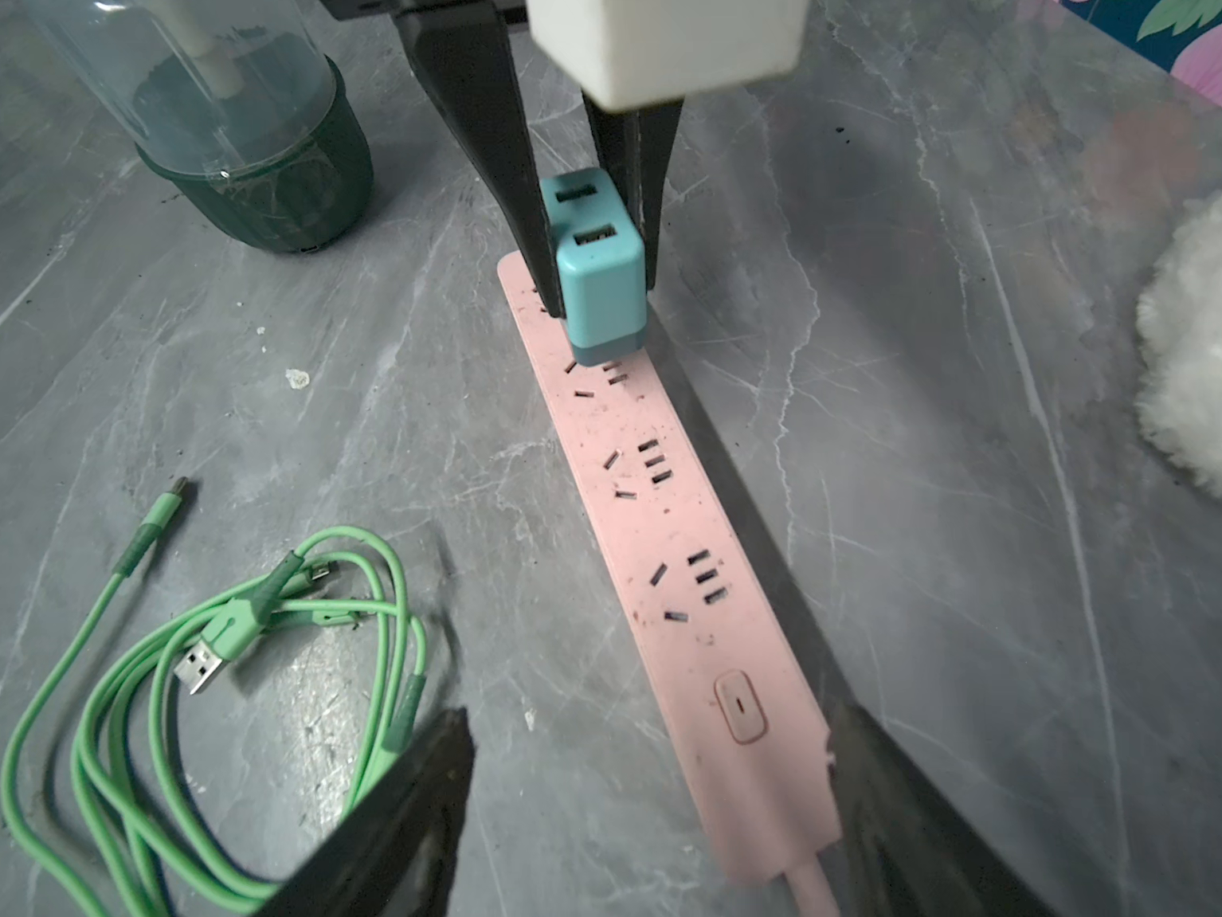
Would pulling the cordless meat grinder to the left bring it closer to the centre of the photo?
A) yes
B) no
B

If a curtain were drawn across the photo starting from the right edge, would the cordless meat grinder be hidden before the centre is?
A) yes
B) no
B

